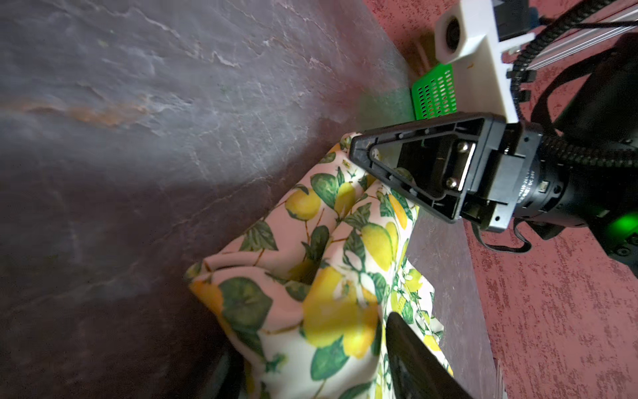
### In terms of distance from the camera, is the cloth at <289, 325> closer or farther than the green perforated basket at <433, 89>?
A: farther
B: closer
B

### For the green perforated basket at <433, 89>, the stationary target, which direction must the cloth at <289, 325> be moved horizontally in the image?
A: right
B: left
A

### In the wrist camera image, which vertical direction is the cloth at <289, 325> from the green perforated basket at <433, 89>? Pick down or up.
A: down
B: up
A

